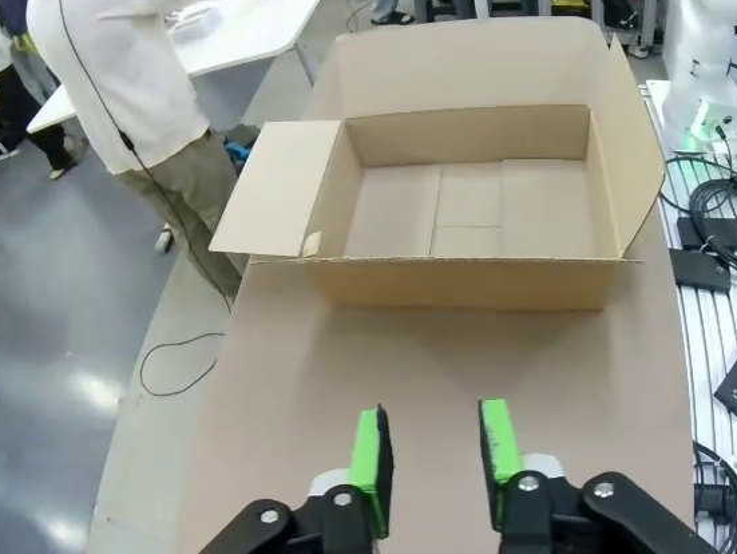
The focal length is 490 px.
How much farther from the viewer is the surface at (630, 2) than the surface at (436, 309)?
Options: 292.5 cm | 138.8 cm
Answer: 138.8 cm
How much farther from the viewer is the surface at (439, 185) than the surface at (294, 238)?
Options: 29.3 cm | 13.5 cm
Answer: 13.5 cm
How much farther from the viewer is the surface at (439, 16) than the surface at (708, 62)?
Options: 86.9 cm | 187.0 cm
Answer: 187.0 cm
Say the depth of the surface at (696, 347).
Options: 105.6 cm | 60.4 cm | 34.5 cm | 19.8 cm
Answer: 60.4 cm
